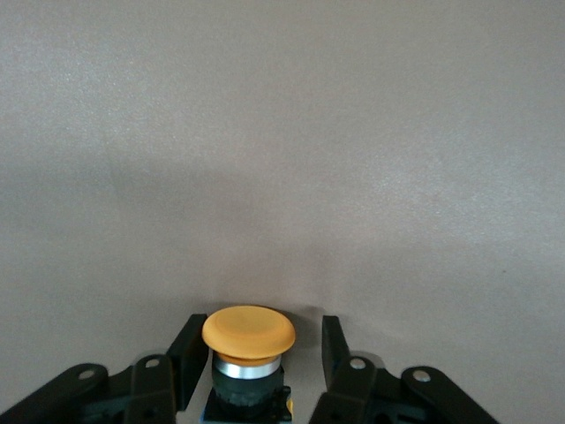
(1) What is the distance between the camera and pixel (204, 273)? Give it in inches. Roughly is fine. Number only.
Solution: 6
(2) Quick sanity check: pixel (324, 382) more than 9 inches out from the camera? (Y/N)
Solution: N
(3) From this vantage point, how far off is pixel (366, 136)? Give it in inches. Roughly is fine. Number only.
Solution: 6
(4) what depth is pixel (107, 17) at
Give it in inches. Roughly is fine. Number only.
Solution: 6
